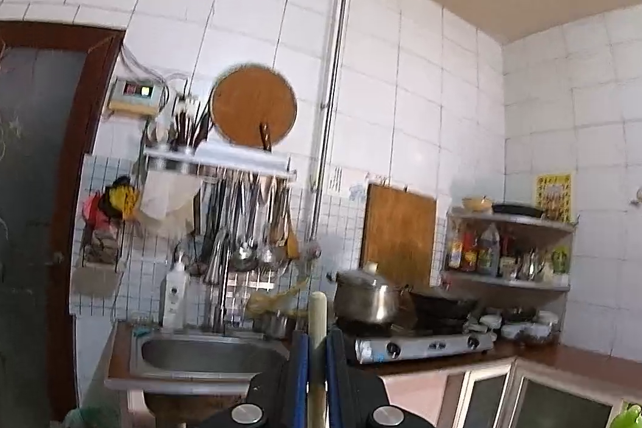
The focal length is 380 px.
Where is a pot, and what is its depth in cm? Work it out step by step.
Pixel: (364, 298)
Edges: (335, 291), (401, 295)
Size in the image = √((401 − 335)² + (295 − 291)²) = 66 px
Physical size ≈ 23.4 cm
Distance from the camera = focal length × physical size ÷ size in the image = 380 × 23.4 ÷ 66 = 134.7 cm
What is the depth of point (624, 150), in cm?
144.1
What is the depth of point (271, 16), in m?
1.452
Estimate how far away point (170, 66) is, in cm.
128.3
